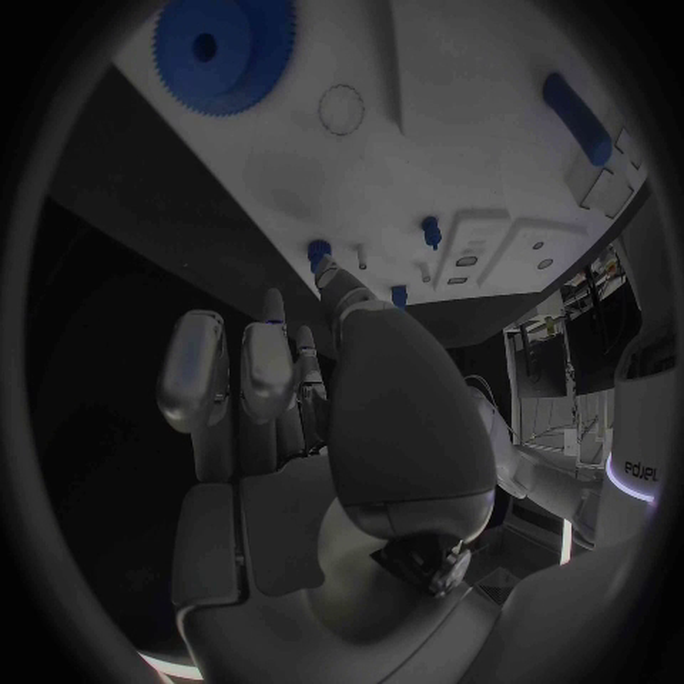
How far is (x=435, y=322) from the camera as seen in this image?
37.8 cm

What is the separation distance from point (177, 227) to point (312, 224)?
123 millimetres

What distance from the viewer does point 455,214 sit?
12.5 cm

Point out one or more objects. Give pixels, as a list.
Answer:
- gear (227, 49)
- small blue peg (319, 252)

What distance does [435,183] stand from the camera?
10.4 cm

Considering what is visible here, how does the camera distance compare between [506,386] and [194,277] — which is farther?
[506,386]

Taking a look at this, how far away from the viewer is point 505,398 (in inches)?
40.54

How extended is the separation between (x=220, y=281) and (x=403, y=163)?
222mm

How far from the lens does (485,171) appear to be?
86mm

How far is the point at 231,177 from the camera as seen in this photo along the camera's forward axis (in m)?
0.095

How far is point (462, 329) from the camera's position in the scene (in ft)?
1.419

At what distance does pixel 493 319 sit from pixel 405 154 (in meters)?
0.431

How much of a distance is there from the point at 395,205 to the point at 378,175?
0.091 feet

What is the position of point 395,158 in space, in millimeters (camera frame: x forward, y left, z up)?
(92, -35, 89)

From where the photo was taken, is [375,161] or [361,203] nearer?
[375,161]

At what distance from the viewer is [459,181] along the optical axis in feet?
0.323

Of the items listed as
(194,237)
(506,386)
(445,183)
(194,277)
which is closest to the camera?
(445,183)

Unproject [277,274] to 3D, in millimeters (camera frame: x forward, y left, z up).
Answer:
(209, 69, 63)
